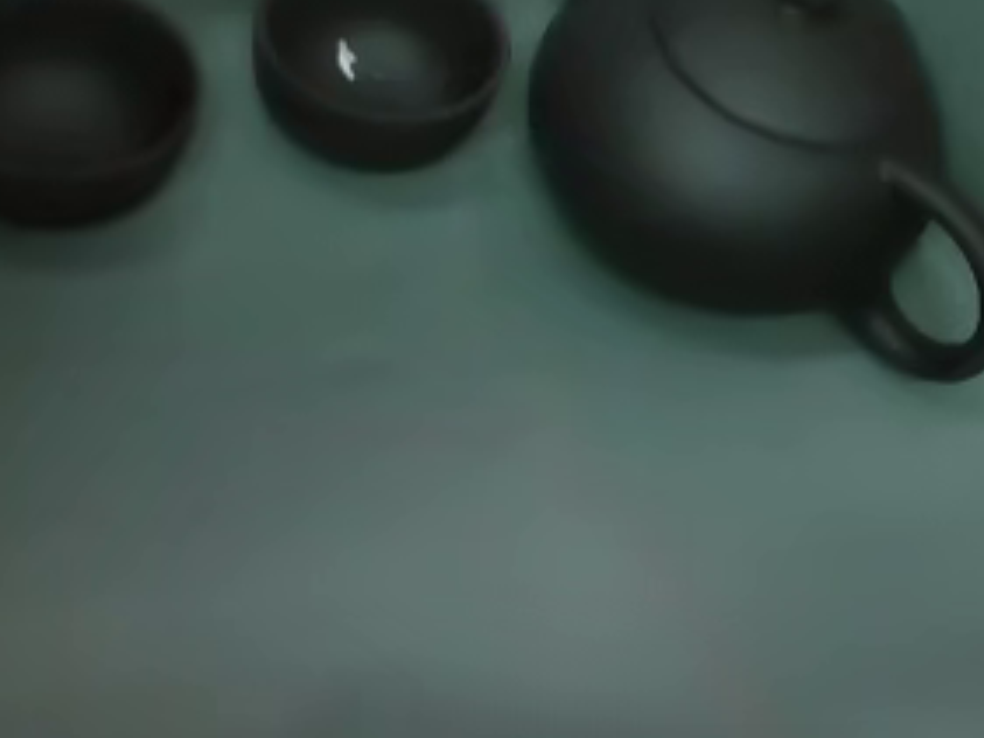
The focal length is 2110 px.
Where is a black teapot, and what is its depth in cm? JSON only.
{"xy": [719, 124], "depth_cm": 38.4}
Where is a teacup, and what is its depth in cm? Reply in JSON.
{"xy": [379, 71], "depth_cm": 40.1}
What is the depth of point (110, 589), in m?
0.335
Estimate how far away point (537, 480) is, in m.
0.371
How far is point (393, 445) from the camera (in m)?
0.368
